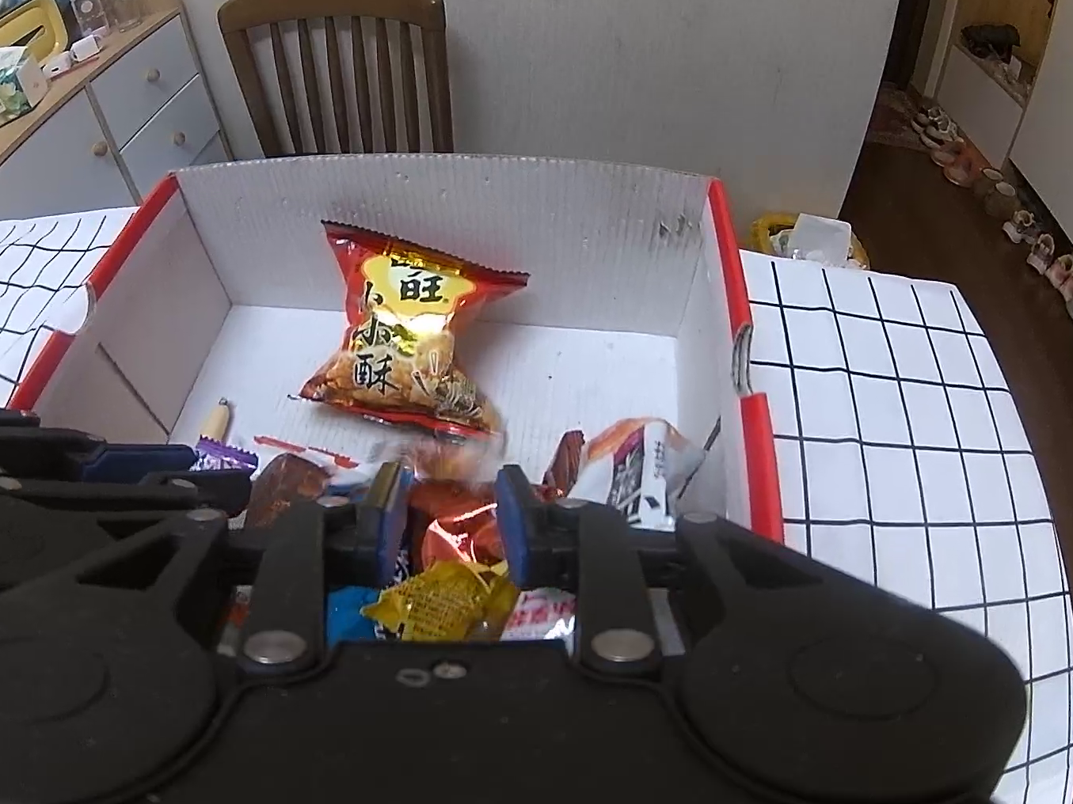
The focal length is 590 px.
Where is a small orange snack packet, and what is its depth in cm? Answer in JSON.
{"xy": [409, 295], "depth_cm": 26.5}
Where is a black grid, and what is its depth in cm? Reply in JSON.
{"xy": [910, 480], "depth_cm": 23.5}
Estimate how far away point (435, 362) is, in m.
0.256
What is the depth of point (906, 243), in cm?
139.6
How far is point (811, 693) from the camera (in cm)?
4.3
